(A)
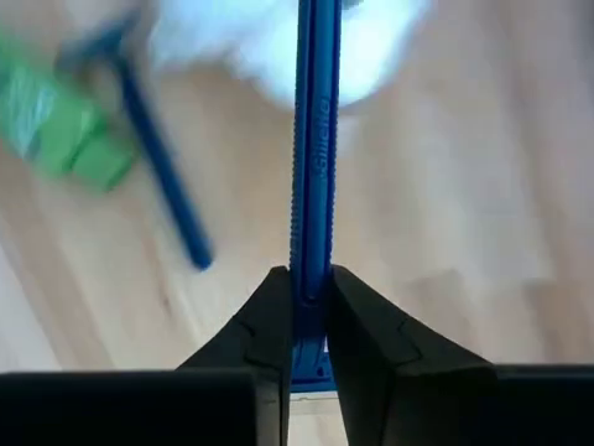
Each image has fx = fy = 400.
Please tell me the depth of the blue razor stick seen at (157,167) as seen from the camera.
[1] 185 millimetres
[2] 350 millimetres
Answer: [1] 185 millimetres
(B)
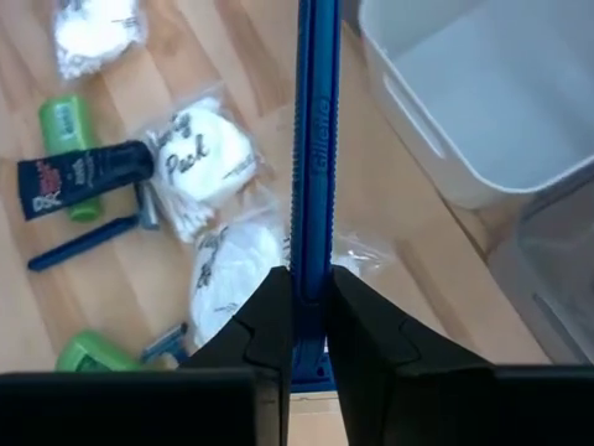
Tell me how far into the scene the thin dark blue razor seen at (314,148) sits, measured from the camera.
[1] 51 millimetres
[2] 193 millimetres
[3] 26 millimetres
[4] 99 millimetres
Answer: [4] 99 millimetres
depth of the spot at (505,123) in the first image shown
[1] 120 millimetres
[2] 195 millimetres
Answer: [2] 195 millimetres
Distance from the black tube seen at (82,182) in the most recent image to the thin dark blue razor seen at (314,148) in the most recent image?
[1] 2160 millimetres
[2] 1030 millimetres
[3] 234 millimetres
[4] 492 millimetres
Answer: [3] 234 millimetres
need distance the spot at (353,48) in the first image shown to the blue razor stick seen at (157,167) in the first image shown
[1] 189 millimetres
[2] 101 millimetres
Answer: [2] 101 millimetres
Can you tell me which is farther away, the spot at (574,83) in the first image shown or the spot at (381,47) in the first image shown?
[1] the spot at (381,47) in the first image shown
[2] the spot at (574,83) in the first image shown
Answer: [2] the spot at (574,83) in the first image shown
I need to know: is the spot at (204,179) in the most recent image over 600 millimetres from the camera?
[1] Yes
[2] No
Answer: [2] No
